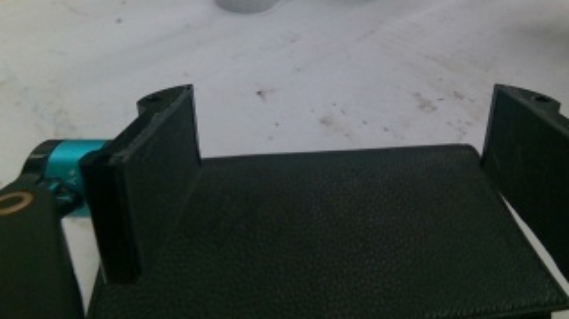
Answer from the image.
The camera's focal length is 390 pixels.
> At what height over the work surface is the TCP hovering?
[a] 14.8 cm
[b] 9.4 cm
b
